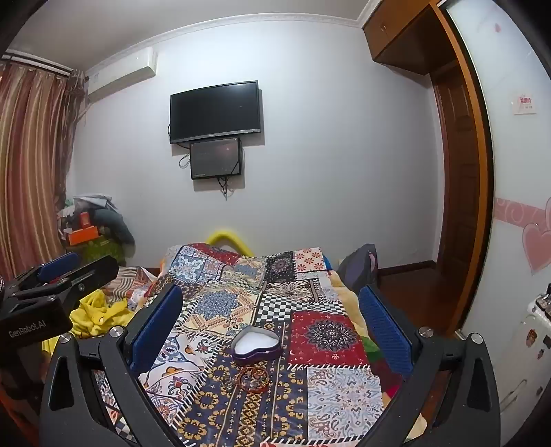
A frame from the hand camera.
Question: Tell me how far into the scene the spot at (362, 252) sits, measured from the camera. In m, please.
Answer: 1.51

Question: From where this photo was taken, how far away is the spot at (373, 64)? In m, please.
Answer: 1.33

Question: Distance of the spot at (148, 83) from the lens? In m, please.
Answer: 1.38

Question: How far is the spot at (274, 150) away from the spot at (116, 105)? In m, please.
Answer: 1.65

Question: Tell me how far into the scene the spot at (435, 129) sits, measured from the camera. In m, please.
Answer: 1.44

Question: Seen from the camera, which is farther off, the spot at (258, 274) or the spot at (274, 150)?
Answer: spot at (274, 150)

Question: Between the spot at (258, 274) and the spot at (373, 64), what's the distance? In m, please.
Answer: 2.01

